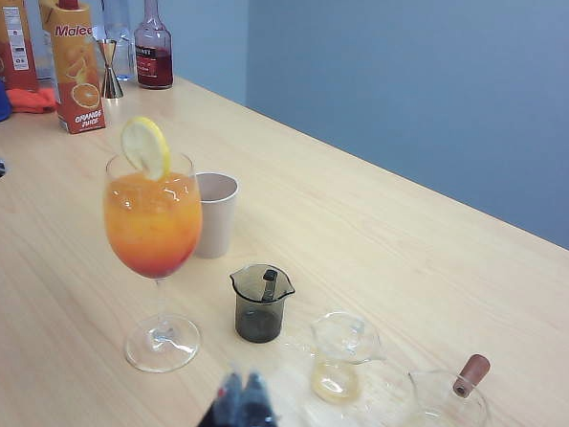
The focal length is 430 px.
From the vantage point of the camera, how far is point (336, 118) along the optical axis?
7.379 ft

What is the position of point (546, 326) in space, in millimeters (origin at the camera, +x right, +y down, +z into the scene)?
(308, 133, 513)

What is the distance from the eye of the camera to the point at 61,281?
50.7 cm

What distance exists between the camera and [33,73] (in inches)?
40.28

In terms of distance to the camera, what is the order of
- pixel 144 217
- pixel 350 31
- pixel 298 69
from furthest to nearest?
pixel 298 69 → pixel 350 31 → pixel 144 217

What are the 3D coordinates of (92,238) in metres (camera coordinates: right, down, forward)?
(-0.255, 0.034, 0.580)

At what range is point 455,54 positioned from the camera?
1.636m

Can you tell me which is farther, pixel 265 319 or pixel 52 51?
pixel 52 51

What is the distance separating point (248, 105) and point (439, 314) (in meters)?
2.526

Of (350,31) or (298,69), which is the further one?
(298,69)

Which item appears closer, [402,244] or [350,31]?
[402,244]

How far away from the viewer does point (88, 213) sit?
0.629 m

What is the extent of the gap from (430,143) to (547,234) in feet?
1.847

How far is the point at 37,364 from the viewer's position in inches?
16.22

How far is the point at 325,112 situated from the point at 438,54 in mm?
722

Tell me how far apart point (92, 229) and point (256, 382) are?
0.330m

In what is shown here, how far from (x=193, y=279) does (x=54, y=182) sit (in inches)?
12.96

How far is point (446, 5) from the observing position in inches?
63.06

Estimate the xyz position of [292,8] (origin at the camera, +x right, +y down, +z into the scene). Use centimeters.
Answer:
(4.0, -106.5, 226.3)

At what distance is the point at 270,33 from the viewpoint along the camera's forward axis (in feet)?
8.089

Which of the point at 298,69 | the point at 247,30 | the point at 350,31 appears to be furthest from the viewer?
the point at 247,30

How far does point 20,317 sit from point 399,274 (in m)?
0.442

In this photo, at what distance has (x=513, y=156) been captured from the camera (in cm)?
158.7
